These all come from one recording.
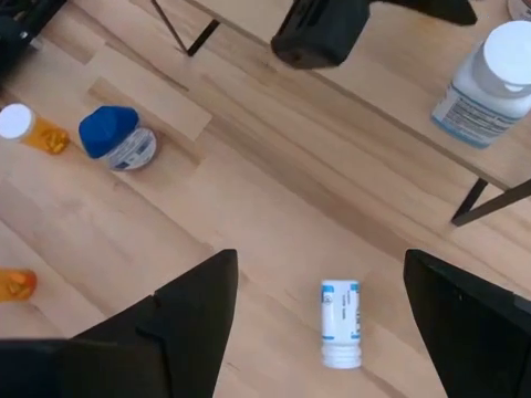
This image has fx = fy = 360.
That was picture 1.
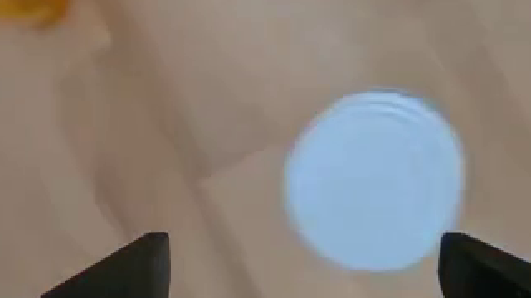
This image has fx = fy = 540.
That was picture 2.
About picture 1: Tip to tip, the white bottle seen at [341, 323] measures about three inches.
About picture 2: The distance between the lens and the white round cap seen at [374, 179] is five inches.
